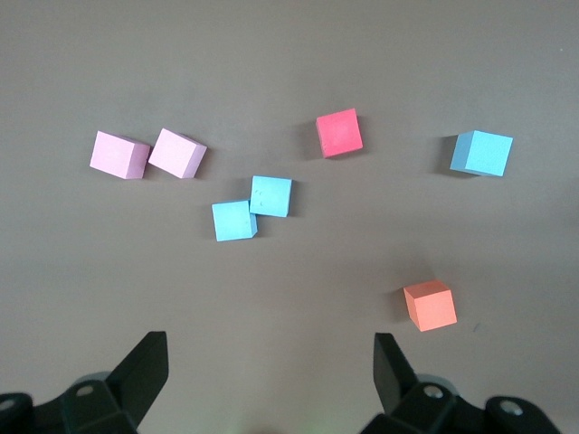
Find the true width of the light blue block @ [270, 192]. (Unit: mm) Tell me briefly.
The true width of the light blue block @ [270, 192] is 60 millimetres.
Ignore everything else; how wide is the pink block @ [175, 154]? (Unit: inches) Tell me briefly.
The real width of the pink block @ [175, 154] is roughly 2.9 inches.
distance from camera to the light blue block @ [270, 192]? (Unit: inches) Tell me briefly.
The estimated depth of the light blue block @ [270, 192] from the camera is 22.1 inches.
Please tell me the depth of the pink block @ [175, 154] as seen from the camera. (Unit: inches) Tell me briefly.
From the viewpoint of this photo, the pink block @ [175, 154] is 22.0 inches away.
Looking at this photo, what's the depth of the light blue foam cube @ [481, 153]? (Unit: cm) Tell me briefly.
In this image, the depth of the light blue foam cube @ [481, 153] is roughly 53.7 centimetres.
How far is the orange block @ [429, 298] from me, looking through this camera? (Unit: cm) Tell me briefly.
The orange block @ [429, 298] is at a depth of 57.6 centimetres.
